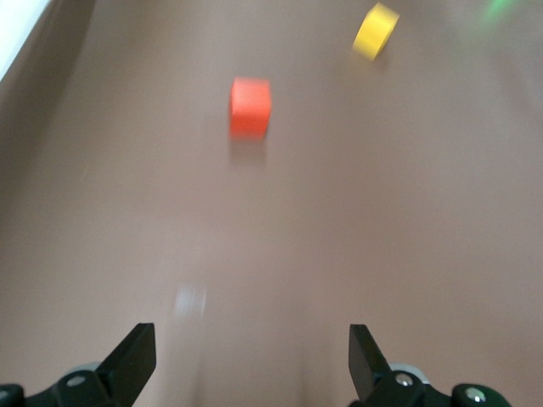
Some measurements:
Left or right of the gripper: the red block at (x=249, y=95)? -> Looks like left.
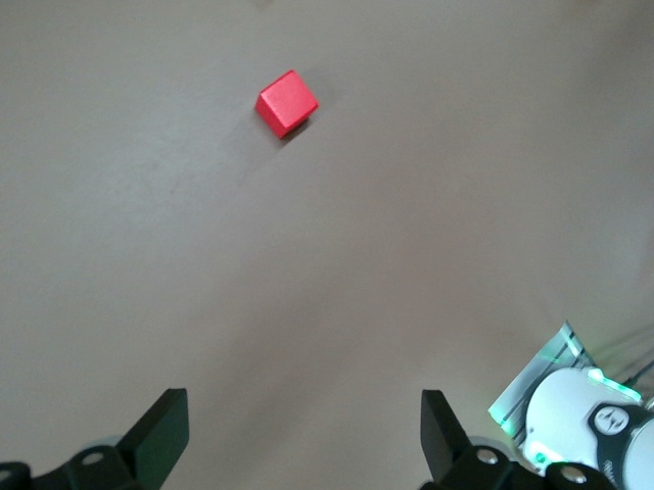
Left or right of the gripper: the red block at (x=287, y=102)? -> Looks like left.
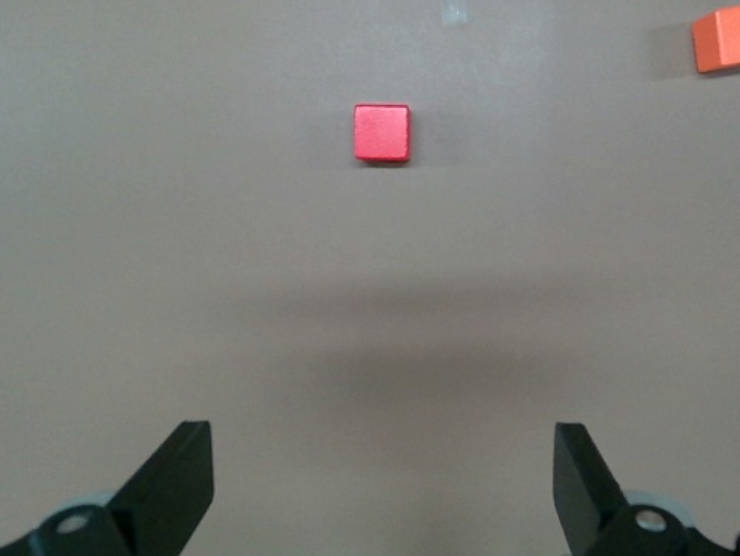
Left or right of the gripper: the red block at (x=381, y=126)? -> Looks like left.
